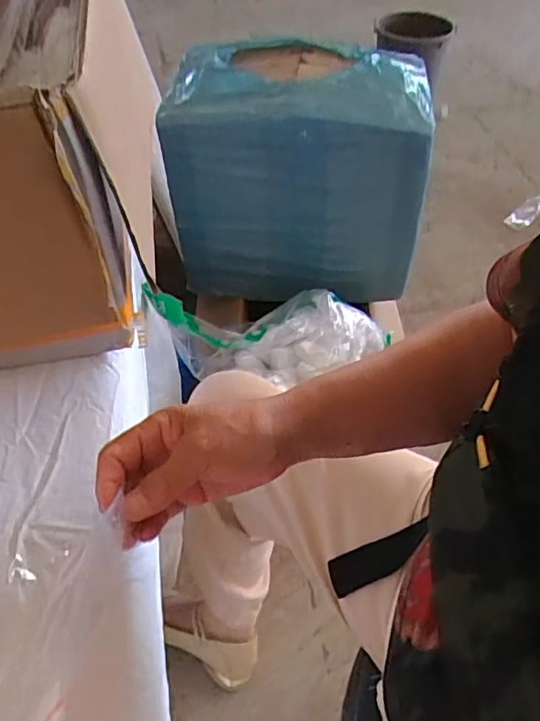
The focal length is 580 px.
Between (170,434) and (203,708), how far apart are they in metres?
0.70

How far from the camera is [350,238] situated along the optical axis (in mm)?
1030

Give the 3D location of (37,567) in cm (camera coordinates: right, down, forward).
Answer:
(-14.6, 13.0, 36.1)

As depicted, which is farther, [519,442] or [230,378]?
[230,378]

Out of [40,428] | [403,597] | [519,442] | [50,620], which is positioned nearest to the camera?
[519,442]

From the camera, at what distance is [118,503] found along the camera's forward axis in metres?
0.32

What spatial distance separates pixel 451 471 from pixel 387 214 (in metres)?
0.77

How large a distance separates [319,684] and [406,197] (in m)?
0.80

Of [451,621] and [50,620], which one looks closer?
[451,621]

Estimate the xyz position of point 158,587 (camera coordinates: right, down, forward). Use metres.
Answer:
(-0.075, 0.152, 0.386)

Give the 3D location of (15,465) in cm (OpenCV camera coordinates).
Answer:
(-18.4, 7.6, 41.6)

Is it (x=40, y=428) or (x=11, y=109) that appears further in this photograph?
(x=40, y=428)

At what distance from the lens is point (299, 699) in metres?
0.89

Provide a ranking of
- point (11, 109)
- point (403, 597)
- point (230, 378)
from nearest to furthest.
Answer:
point (11, 109)
point (403, 597)
point (230, 378)

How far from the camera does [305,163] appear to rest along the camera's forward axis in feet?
2.97

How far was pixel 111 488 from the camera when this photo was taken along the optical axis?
0.33m

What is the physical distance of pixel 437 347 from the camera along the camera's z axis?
15.60 inches

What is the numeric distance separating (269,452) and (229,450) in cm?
3.0

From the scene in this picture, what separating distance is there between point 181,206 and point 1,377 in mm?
561

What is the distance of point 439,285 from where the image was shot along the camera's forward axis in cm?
154.7

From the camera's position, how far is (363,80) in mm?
855

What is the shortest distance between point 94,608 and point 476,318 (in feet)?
1.05

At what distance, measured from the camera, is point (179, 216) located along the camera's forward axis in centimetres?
97.0
